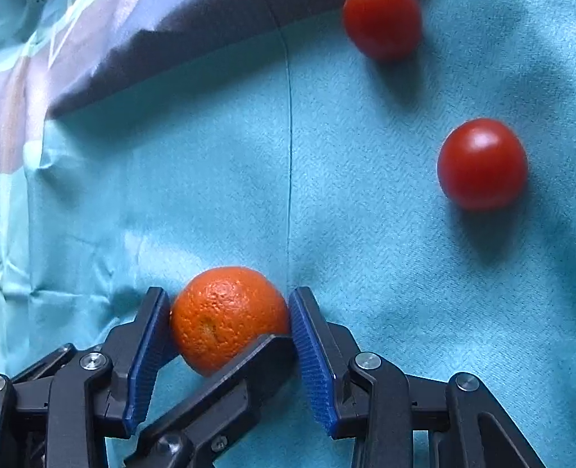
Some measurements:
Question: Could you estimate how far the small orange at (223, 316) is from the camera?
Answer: 105 millimeters.

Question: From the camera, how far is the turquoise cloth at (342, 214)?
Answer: 125 millimeters.

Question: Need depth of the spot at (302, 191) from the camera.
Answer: 131 millimeters.

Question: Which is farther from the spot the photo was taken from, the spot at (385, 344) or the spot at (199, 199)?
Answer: The spot at (199, 199).

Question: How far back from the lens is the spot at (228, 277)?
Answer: 113 millimeters.

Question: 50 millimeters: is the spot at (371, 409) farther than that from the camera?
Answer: Yes.

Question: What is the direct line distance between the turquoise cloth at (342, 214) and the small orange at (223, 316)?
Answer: 55 millimeters.

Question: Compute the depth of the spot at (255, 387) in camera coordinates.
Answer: 93 millimeters.

